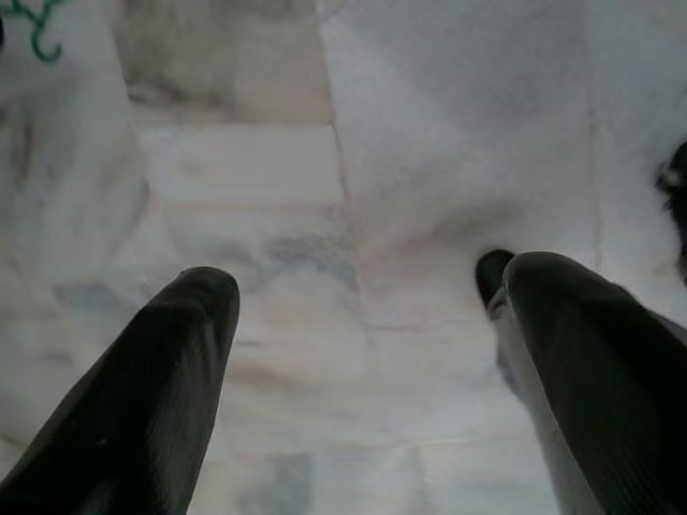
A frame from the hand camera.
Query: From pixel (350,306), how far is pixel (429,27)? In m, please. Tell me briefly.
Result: 0.387 m
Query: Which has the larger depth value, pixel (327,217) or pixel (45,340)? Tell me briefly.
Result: It would be pixel (45,340).
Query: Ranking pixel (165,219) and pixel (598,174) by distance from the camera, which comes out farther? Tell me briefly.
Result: Pixel (165,219) sits farther back.
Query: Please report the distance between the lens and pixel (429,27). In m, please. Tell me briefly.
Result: Close to 0.541 m.
